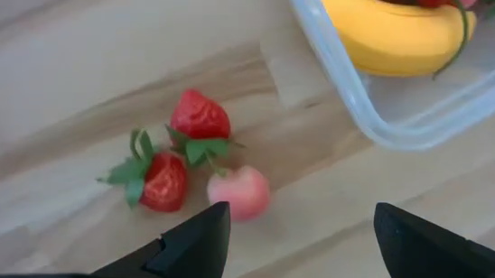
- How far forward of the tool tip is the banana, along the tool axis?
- Approx. 7.4cm
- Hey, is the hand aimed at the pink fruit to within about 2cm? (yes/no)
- No
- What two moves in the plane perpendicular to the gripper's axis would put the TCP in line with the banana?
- 5.4cm right / 6.7cm up
